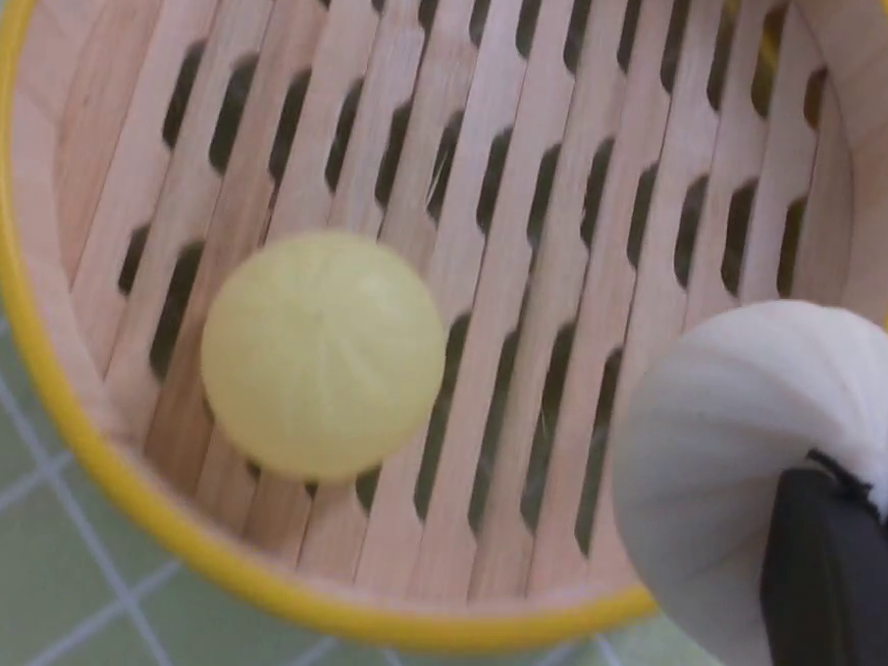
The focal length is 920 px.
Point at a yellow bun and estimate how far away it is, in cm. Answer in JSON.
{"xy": [322, 355], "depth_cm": 20.1}
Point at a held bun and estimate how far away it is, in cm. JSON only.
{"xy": [746, 421], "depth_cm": 10.7}
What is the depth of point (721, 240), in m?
0.249
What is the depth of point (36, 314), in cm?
19.3
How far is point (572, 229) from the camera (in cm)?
24.8
